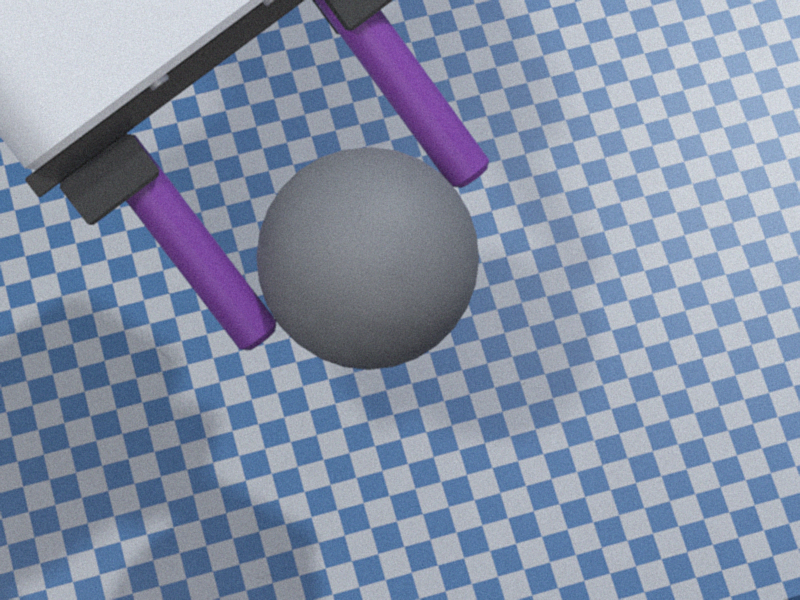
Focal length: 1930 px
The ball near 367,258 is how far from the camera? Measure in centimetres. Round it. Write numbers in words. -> forty-six centimetres
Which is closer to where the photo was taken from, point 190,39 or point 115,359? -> point 190,39
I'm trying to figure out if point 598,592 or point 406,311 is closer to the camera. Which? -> point 406,311
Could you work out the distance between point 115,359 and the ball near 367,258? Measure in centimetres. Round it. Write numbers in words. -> seventeen centimetres
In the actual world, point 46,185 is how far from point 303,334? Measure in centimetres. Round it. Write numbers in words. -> seven centimetres
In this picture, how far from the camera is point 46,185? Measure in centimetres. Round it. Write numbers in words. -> forty-seven centimetres
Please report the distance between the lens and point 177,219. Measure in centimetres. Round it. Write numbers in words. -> forty-eight centimetres
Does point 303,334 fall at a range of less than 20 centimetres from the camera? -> no
